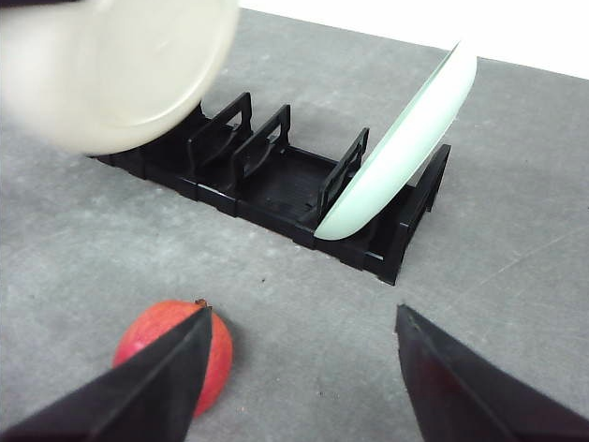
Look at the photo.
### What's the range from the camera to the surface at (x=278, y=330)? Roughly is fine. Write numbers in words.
Thirty-five centimetres.

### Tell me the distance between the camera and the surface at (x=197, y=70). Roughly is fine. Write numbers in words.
Thirty-five centimetres.

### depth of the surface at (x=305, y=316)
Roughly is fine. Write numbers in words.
Thirty-six centimetres.

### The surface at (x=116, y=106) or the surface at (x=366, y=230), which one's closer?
The surface at (x=116, y=106).

